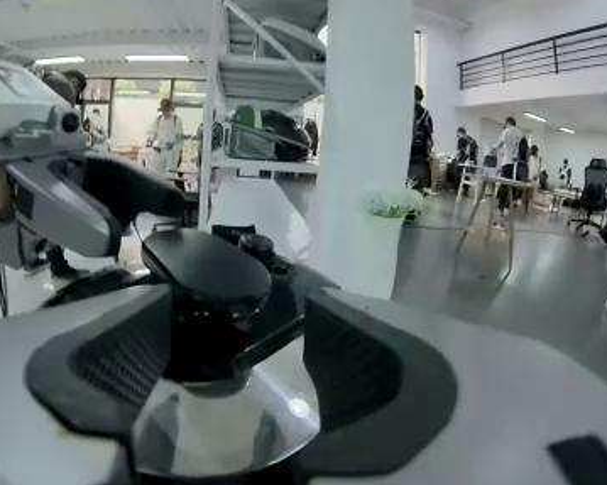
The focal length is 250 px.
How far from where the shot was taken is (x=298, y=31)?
88.5 cm

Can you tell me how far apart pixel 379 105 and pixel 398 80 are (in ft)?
0.354

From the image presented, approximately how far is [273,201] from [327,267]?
4.057ft

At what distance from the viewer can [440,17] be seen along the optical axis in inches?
175.04

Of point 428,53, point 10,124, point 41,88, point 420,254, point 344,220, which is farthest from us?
point 428,53

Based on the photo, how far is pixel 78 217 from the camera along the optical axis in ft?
0.323

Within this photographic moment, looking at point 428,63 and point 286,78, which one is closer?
point 286,78

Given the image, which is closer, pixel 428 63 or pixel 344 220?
pixel 344 220

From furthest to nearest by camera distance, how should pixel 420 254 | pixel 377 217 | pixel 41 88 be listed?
pixel 420 254, pixel 377 217, pixel 41 88

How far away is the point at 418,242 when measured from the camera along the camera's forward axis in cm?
276.2

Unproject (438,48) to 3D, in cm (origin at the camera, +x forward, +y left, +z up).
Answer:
(493.7, -360.4, 433.5)

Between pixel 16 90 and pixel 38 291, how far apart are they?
6.482 feet

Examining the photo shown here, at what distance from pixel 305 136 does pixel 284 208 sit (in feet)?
2.835

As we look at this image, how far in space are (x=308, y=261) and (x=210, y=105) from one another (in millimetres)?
726

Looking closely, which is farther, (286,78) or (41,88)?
(286,78)

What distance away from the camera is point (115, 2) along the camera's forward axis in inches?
67.37

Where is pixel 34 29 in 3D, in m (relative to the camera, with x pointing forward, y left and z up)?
(1.682, 4.357, 3.277)

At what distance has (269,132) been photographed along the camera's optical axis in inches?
38.14

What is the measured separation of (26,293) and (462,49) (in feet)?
28.464

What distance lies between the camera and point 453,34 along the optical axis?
483.5 cm

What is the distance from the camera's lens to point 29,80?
10.5 cm

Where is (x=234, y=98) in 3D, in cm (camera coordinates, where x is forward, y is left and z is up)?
(166.4, 49.5, 107.5)

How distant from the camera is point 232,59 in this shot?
2.644 ft
